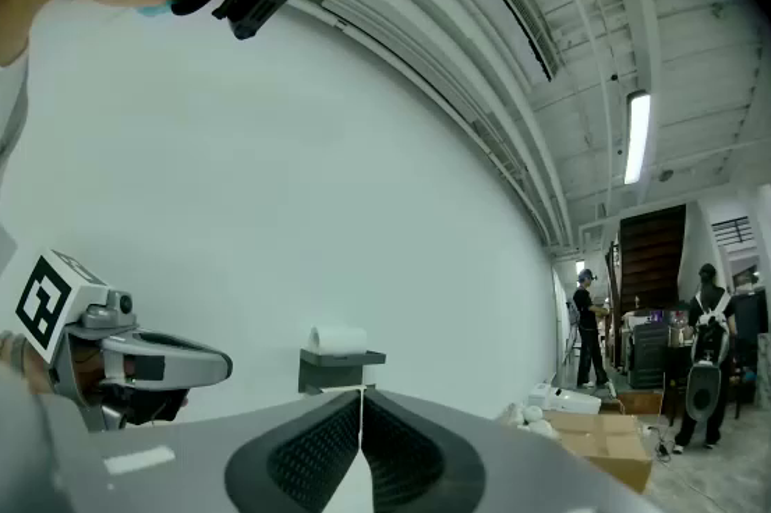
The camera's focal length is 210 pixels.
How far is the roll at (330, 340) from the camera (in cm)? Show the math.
Physical size ≈ 12.0 cm
Opposite edges: (308, 340), (365, 340)
Size in pixels = 365 - 308 = 57 px
Depth = focal length · physical size / size in pixels = 210 · 12.0 / 57 = 44.2 cm
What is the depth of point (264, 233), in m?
0.39
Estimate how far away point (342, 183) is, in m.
0.51
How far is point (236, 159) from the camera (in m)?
0.35
